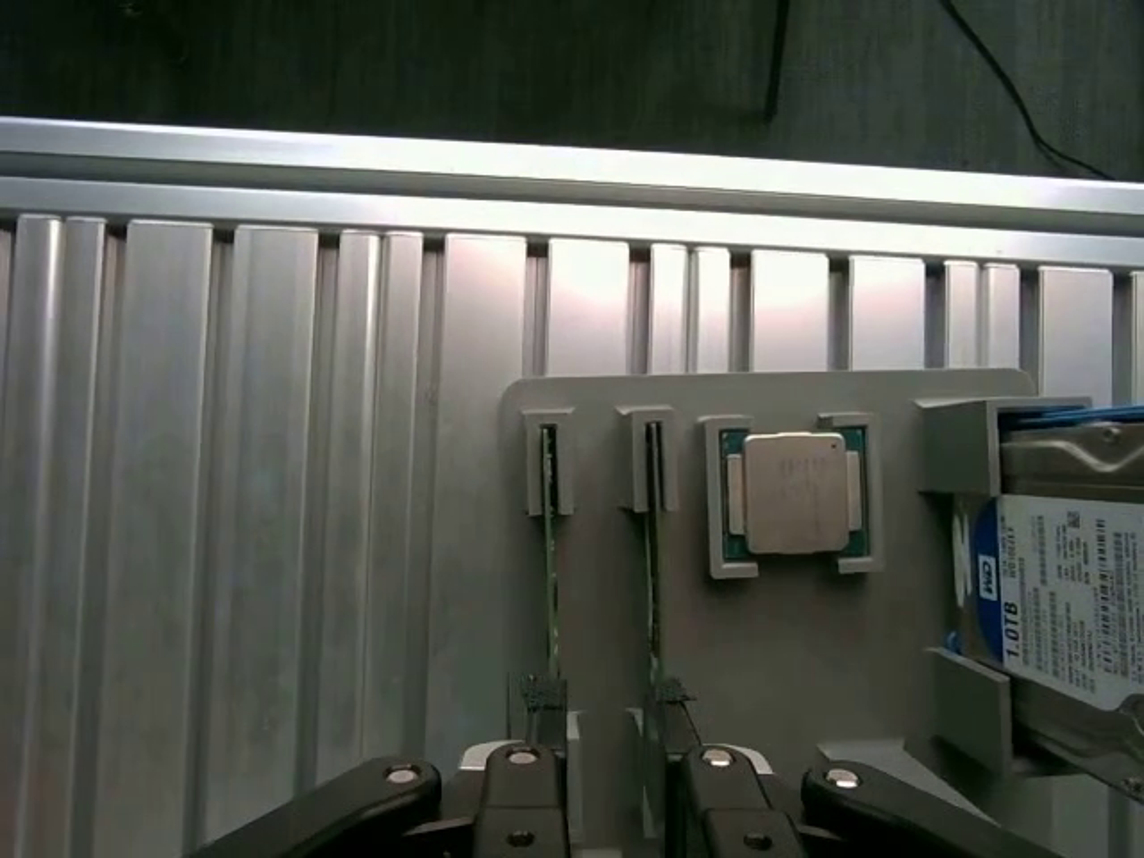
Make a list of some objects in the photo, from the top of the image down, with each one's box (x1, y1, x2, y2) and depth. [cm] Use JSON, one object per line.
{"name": "gray plastic tray", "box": [502, 370, 1033, 842], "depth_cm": 26.4}
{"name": "silver CPU processor", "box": [742, 433, 851, 554], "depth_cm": 25.2}

